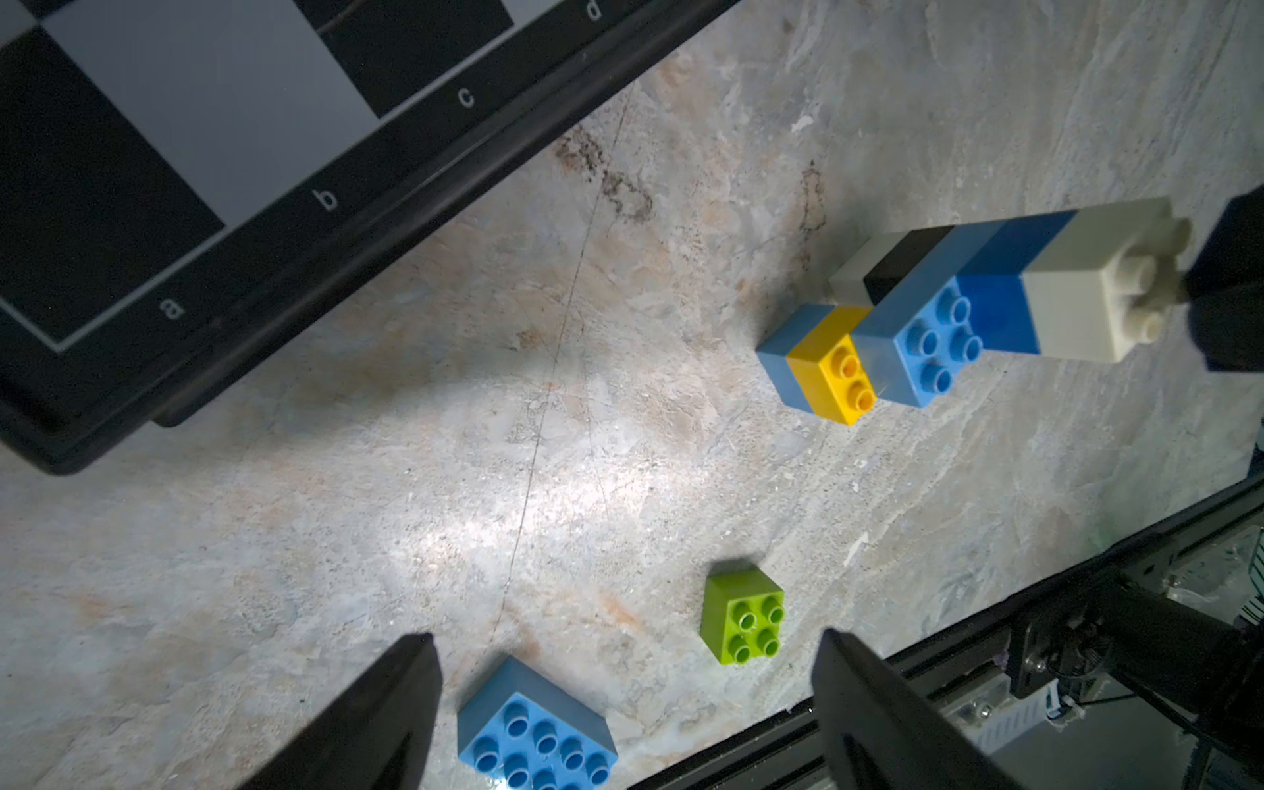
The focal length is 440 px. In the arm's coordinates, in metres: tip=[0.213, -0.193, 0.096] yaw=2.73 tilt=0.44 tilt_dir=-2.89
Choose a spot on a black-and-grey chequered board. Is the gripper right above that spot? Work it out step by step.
Black-and-grey chequered board: pixel (205, 135)
Spot straight below the gripper: (545, 492)
Gap right in the picture ~ -0.076 m
Gap up in the picture ~ 0.101 m
Picture right, in the arm's axes = (cos(yaw), sin(yaw)) = (cos(2.73), sin(2.73)) = (-0.916, 0.400)
Picture up, in the arm's axes = (-sin(yaw), cos(yaw)) = (-0.400, -0.916)
Move = gap right * picture right + gap up * picture up = -0.076 * (-0.916, 0.400) + 0.101 * (-0.400, -0.916) = (0.029, -0.123) m
Goal = tip + move = (0.213, -0.193) + (0.029, -0.123) = (0.242, -0.316) m
Distance to move = sqrt(0.029**2 + (-0.123)**2) = 0.126 m
Lined up (within 0.02 m)? 0.126 >= 0.02, so no
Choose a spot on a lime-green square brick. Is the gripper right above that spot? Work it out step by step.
Lime-green square brick: pixel (746, 615)
Spot straight below the gripper: (545, 492)
Gap right in the picture ~ 0.085 m
Gap up in the picture ~ -0.061 m
Picture right, in the arm's axes = (cos(yaw), sin(yaw)) = (cos(2.73), sin(2.73)) = (-0.916, 0.400)
Picture up, in the arm's axes = (-sin(yaw), cos(yaw)) = (-0.400, -0.916)
Move = gap right * picture right + gap up * picture up = 0.085 * (-0.916, 0.400) + (-0.061) * (-0.400, -0.916) = (-0.053, 0.090) m
Goal = tip + move = (0.213, -0.193) + (-0.053, 0.090) = (0.160, -0.103) m
Distance to move = sqrt((-0.053)**2 + 0.090**2) = 0.104 m
Lined up (within 0.02 m)? 0.104 >= 0.02, so no
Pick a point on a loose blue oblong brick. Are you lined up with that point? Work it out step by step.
Loose blue oblong brick: pixel (536, 735)
Spot straight below the gripper: (545, 492)
Gap right in the picture ~ -0.010 m
Gap up in the picture ~ -0.086 m
Picture right, in the arm's axes = (cos(yaw), sin(yaw)) = (cos(2.73), sin(2.73)) = (-0.916, 0.400)
Picture up, in the arm's axes = (-sin(yaw), cos(yaw)) = (-0.400, -0.916)
Move = gap right * picture right + gap up * picture up = -0.010 * (-0.916, 0.400) + (-0.086) * (-0.400, -0.916) = (0.044, 0.075) m
Goal = tip + move = (0.213, -0.193) + (0.044, 0.075) = (0.257, -0.118) m
Distance to move = sqrt(0.044**2 + 0.075**2) = 0.087 m
Lined up (within 0.02 m)? 0.087 >= 0.02, so no
